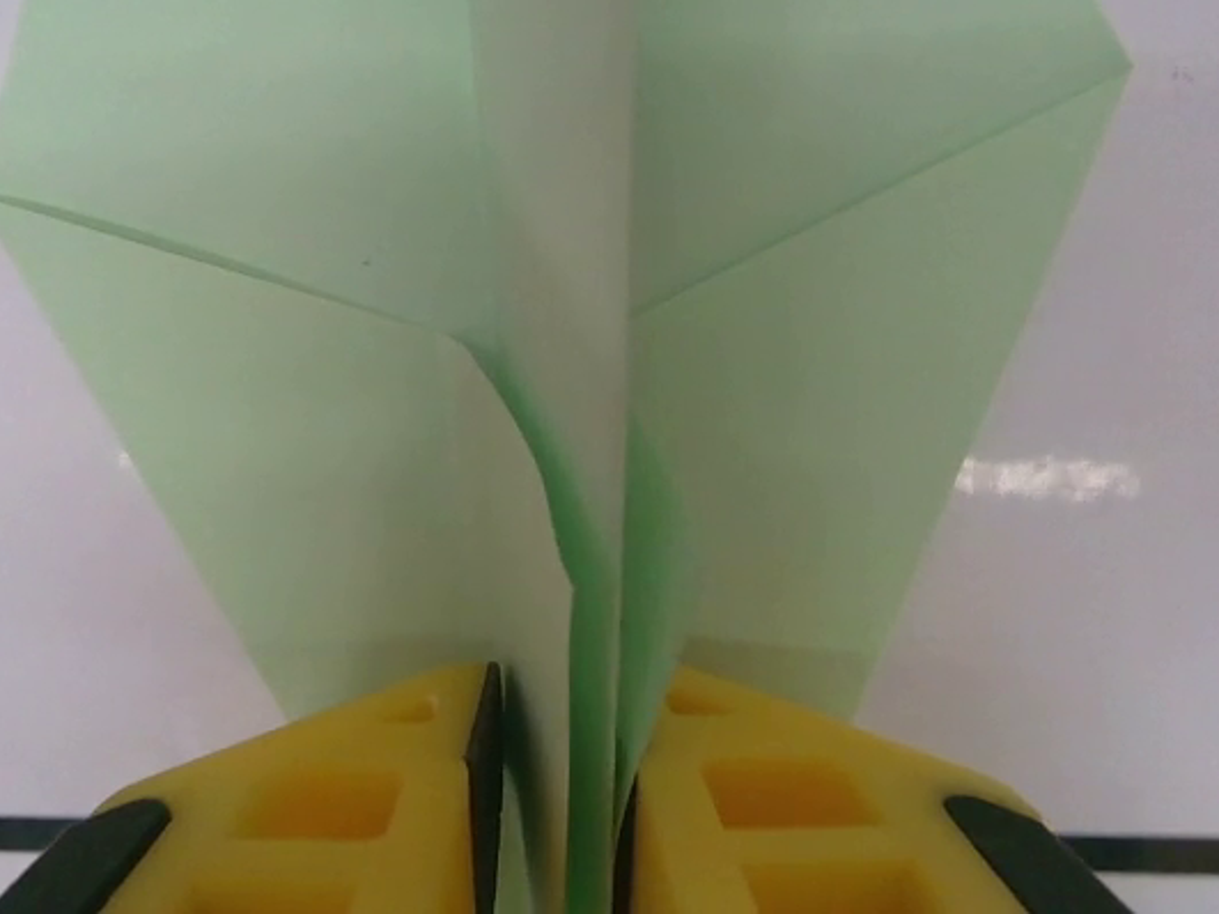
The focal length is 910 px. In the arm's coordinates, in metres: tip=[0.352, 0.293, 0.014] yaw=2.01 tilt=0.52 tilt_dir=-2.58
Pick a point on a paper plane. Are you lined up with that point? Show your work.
Paper plane: at (329, 341)
Where the gripper would land: (551, 707)
Error right in the picture: about -0.023 m
Error up in the picture: about 0.038 m
Picture right, in the arm's axes = (cos(yaw), sin(yaw)) = (cos(2.01), sin(2.01)) = (-0.425, 0.905)
Picture up, in the arm's axes = (-sin(yaw), cos(yaw)) = (-0.905, -0.425)
Move = error right * picture right + error up * picture up = -0.023 * (-0.425, 0.905) + 0.038 * (-0.905, -0.425) = (-0.025, -0.037) m
New position = tip + move = (0.352, 0.293) + (-0.025, -0.037) = (0.327, 0.256) m
Distance to move = sqrt((-0.025)^2 + (-0.037)^2) = 0.045 m
Lined up (within 0.02 m)? 0.045 >= 0.02, so no
